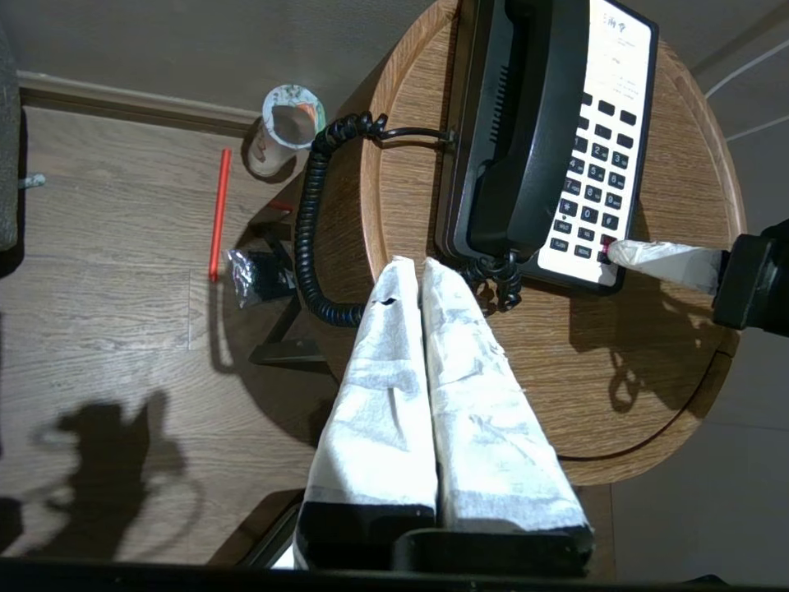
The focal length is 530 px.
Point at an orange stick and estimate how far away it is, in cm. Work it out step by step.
Position in the image: (224, 159)
Opposite edges: (212, 281), (226, 149)
Size in the image = sqrt((226 - 212)^2 + (281 - 149)^2) = 133 px
Real size ≈ 23.3 cm
Depth = focal length * real size / size in the image = 530 * 23.3 / 133 = 92.8 cm
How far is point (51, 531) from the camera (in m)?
0.759
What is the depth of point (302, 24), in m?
0.640
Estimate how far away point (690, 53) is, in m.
0.684
